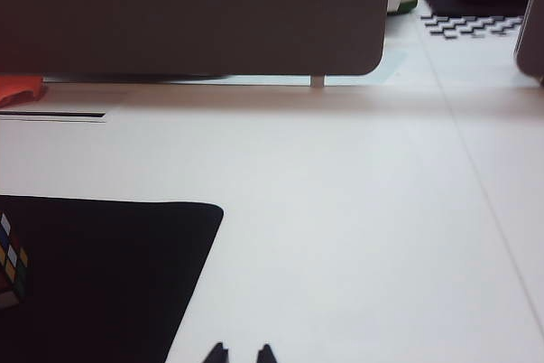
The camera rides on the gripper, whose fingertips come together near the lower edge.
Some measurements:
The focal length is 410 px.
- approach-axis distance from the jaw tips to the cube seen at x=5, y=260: 182 millimeters
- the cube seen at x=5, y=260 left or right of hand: Left
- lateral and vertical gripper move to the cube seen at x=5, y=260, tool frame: 211 millimeters left, 125 millimeters down
